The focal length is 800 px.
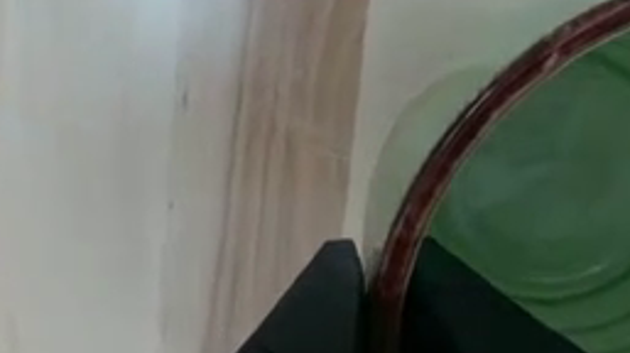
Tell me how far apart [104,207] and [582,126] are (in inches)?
4.53

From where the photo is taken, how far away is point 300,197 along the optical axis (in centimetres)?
19.6

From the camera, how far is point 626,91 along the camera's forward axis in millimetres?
169

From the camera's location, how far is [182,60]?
189 mm

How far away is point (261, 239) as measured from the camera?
7.83 inches

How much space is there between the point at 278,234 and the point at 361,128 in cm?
3.3

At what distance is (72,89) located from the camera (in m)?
0.19

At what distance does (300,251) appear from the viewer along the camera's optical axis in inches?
7.84

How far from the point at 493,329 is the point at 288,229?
12.2 centimetres

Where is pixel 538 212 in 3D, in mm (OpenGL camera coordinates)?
(49, -8, -178)

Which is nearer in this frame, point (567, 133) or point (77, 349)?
point (567, 133)

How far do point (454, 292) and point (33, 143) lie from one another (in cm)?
13.8

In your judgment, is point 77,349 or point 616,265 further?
point 77,349

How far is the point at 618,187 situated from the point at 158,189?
10.8cm

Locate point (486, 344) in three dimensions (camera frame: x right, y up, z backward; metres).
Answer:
(0.016, -0.016, -0.075)

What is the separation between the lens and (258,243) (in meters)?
0.20

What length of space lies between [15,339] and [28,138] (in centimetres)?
5.3

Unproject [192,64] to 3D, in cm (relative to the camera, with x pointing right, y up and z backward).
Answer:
(-3.0, 2.7, -19.0)

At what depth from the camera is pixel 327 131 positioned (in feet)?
0.63

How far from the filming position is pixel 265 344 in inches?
2.97
